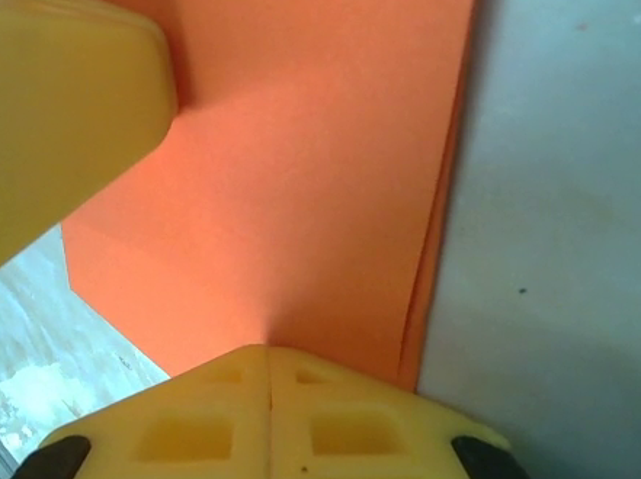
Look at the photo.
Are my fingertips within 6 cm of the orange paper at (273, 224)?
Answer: Yes.
